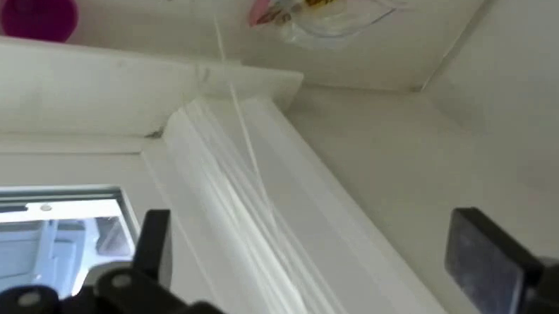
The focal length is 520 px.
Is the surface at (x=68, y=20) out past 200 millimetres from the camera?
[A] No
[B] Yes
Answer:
B
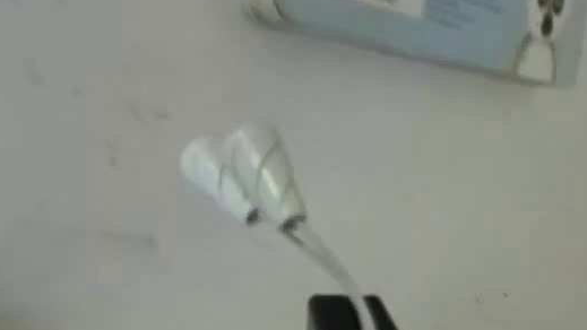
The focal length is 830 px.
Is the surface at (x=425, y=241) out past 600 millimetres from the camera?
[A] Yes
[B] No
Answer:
B
